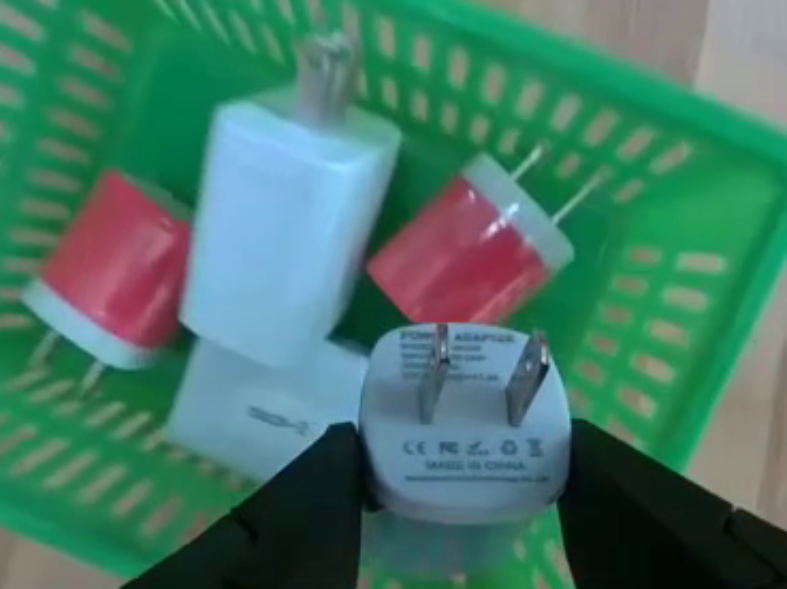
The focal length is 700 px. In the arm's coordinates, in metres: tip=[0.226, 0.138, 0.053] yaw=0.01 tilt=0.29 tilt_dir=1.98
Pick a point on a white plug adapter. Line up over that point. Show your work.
White plug adapter: pixel (468, 421)
Where the gripper would land: (478, 461)
Error right in the image ≈ -0.002 m
Error up in the image ≈ 0.009 m
Image right, in the arm's axes = (cos(yaw), sin(yaw)) = (cos(0.01), sin(0.01)) = (1.000, 0.010)
Image up, in the arm's axes = (-sin(yaw), cos(yaw)) = (-0.010, 1.000)
Move = error right · image right + error up · image up = -0.002 · (1.000, 0.010) + 0.009 · (-0.010, 1.000) = (-0.002, 0.009) m
Goal = tip + move = (0.226, 0.138) + (-0.002, 0.009) = (0.224, 0.147) m
Distance to move = √((-0.002)² + 0.009²) = 0.009 m
Lined up already (within 0.02 m)? 0.009 < 0.02, so yes
